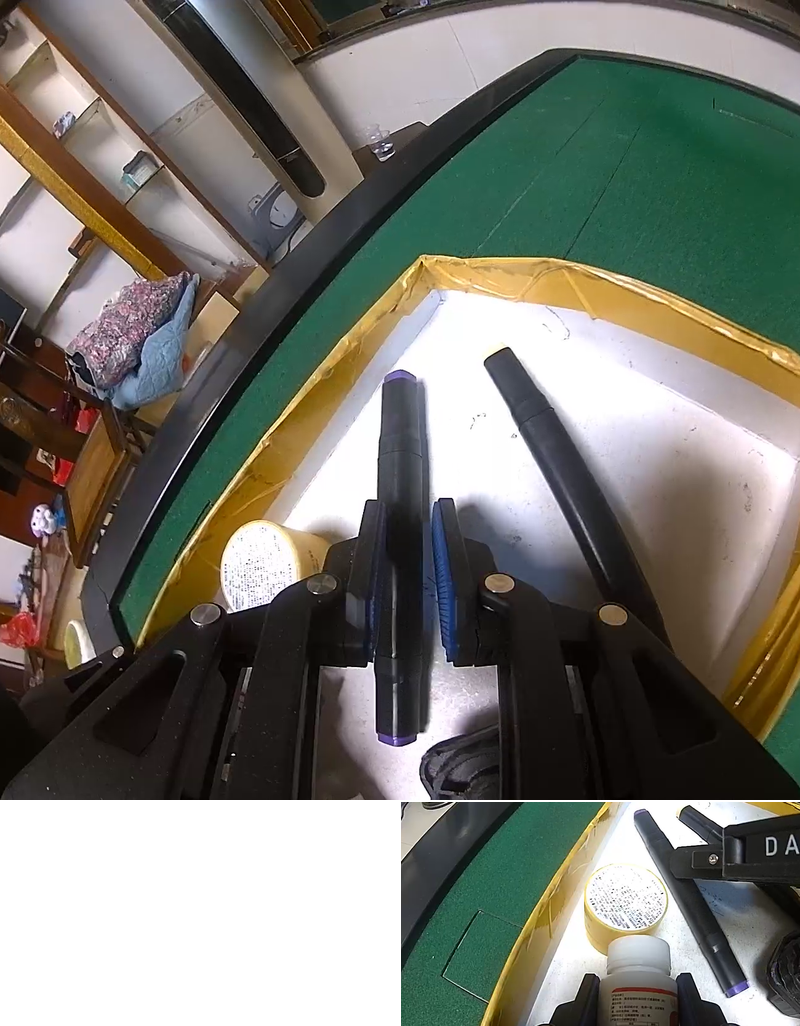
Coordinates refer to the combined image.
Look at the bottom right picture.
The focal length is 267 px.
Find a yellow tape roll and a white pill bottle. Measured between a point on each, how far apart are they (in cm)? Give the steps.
Yellow tape roll: pixel (626, 900), depth ≈ 12.2 cm
White pill bottle: pixel (637, 1008), depth ≈ 9.5 cm
Gap across the image ≈ 4.2 cm
Depth gap = 12.2 - 9.5 = 2.7 cm
Straight-line distance = sqrt(gap across the image^2 + depth gap^2) = sqrt(4.2^2 + 2.7^2) = 5.0 cm
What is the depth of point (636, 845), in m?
0.179
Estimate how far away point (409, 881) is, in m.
0.136
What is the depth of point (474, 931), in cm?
13.5
